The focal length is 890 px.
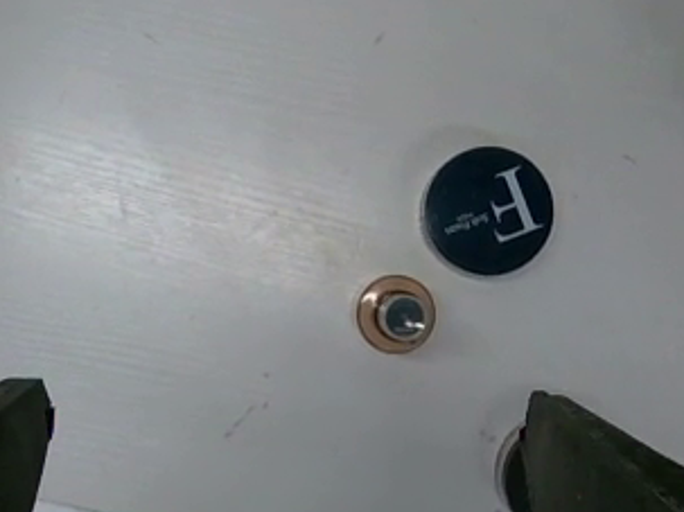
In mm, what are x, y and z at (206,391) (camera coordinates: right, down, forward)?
(-70, 70, 453)

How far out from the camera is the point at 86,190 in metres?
0.46

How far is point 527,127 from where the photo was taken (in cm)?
46.3

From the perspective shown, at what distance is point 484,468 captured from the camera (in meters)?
0.46

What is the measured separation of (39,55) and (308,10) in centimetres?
14.0

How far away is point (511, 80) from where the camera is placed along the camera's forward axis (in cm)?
46.4

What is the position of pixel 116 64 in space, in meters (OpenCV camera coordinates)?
(-0.116, -0.098, 0.458)

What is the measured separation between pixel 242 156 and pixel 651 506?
383 mm

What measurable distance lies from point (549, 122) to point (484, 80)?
4.0 centimetres

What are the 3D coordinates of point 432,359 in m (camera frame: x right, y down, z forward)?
(0.046, 0.054, 0.456)

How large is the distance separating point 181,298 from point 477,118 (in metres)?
0.18

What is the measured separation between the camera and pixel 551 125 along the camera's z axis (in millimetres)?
464

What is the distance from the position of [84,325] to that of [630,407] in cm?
28.5

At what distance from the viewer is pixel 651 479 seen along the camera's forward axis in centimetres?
10.0

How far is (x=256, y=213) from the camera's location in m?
0.46

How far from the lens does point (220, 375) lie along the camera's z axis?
0.45 metres

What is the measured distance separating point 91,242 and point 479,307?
0.20 m

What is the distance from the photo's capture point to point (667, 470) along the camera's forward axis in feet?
0.34
